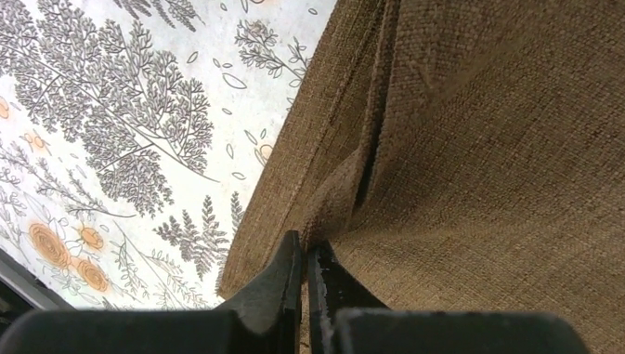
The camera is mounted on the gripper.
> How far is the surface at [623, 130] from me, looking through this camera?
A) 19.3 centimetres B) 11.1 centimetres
B
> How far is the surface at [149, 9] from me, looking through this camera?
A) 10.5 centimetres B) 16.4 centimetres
B
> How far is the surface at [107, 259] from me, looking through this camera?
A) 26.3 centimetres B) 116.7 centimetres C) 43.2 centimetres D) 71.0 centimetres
A
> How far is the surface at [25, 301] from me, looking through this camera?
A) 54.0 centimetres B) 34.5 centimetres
B
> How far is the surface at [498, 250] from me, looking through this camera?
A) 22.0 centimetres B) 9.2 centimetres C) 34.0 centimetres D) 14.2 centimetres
D
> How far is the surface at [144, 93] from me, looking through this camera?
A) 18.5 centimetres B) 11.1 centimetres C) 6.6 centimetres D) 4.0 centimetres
A
